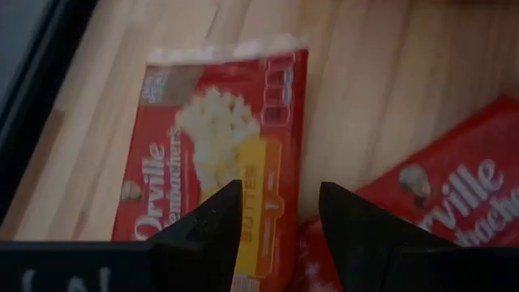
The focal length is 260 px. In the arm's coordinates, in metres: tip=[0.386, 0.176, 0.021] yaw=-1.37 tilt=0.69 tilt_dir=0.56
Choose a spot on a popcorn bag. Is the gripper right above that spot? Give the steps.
Popcorn bag: at (219, 122)
Going straight down, the gripper lands at: (285, 194)
Offset right in the image ≈ -0.031 m
Offset up in the image ≈ 0.035 m
Image right, in the arm's axes = (cos(yaw), sin(yaw)) = (cos(-1.37), sin(-1.37)) = (0.199, -0.980)
Image up, in the arm's axes = (-sin(yaw), cos(yaw)) = (0.980, 0.199)
Move = offset right · image right + offset up · image up = -0.031 · (0.199, -0.980) + 0.035 · (0.980, 0.199) = (0.028, 0.037) m
Target = tip + move = (0.386, 0.176) + (0.028, 0.037) = (0.414, 0.213) m
Distance to move = √(0.028² + 0.037²) = 0.046 m
Lined up (within 0.02 m)? 0.046 ≥ 0.02, so no
